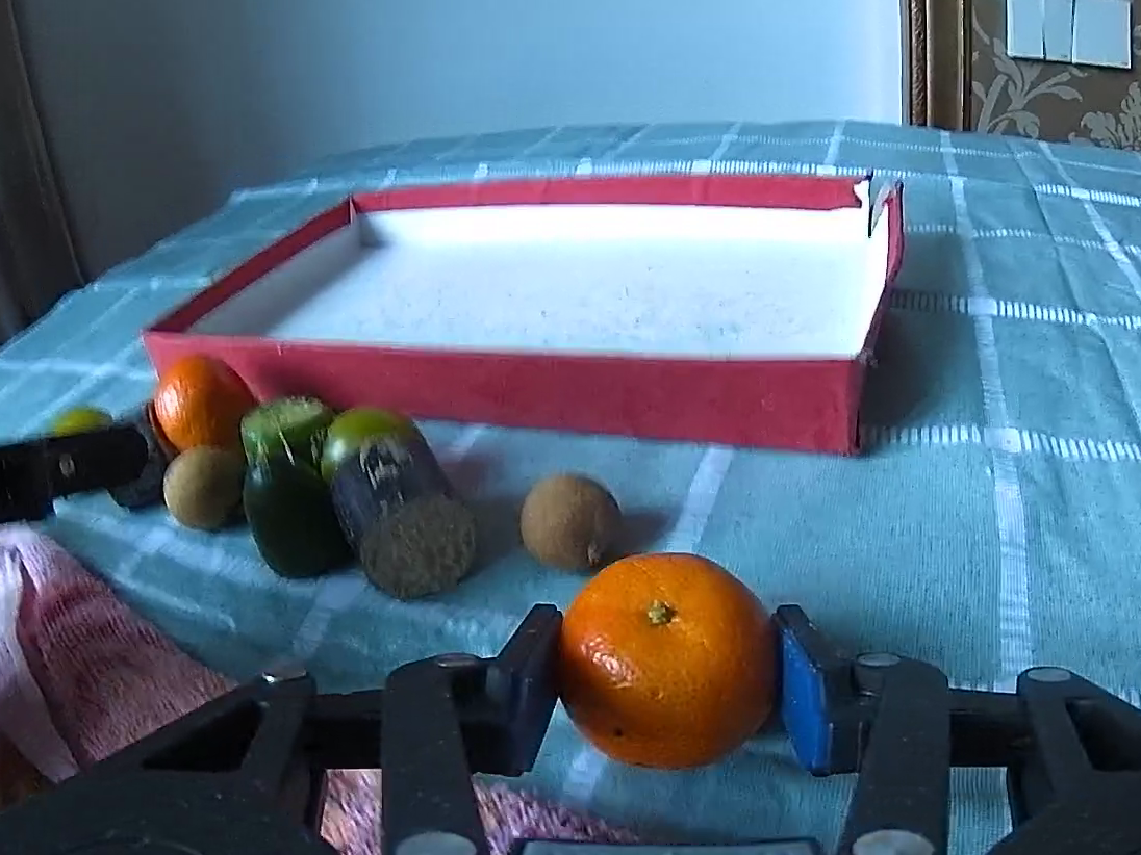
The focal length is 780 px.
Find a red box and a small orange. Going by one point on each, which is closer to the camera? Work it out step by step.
Red box: at (711, 309), depth ≈ 33.3 cm
Small orange: at (664, 643), depth ≈ 11.9 cm
Compare the depths: 11.9 < 33.3
Closer to the camera: small orange
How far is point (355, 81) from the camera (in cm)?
87.1
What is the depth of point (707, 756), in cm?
12.1
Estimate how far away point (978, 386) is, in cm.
27.0
